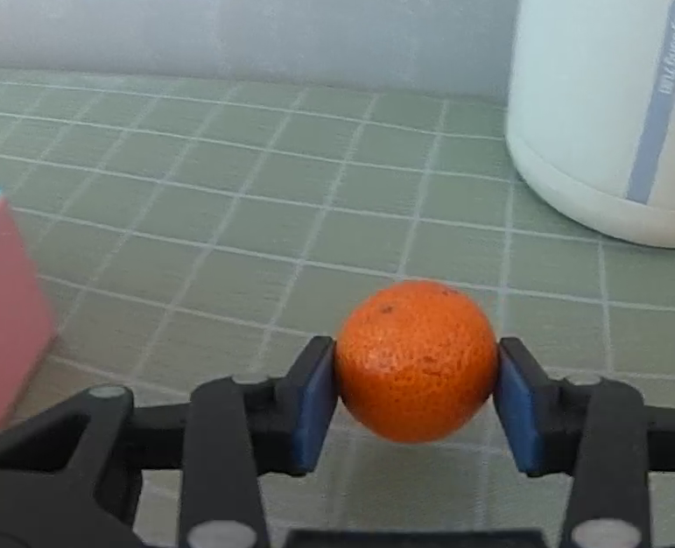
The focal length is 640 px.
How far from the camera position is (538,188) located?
10.01 inches

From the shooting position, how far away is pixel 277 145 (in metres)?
0.300

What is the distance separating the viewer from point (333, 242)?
249 mm

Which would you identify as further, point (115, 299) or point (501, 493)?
point (115, 299)

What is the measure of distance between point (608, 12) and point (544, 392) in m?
0.152

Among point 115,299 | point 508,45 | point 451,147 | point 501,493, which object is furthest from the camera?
point 508,45

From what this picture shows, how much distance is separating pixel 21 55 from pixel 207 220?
0.275 meters

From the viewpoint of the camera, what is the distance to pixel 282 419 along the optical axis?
0.097m

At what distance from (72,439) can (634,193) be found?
20.4cm

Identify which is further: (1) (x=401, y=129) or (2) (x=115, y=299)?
(1) (x=401, y=129)

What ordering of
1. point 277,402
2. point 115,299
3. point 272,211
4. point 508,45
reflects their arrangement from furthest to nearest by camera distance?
point 508,45 → point 272,211 → point 115,299 → point 277,402

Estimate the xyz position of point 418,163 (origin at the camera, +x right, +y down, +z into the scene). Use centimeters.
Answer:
(3.6, -5.0, 28.8)

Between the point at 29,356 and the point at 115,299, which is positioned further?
the point at 115,299

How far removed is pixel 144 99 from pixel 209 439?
0.297 metres

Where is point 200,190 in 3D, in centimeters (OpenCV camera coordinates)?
(-5.9, -3.5, 27.6)

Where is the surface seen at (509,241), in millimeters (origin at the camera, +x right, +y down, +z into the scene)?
(67, -12, 247)

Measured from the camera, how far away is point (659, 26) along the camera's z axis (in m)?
0.180

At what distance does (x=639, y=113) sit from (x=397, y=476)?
0.143m

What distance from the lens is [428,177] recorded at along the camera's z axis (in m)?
0.280

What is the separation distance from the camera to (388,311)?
123 mm

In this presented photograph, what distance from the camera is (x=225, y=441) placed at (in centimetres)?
8.1

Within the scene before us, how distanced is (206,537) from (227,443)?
1.9 centimetres

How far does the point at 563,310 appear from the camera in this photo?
0.217 meters
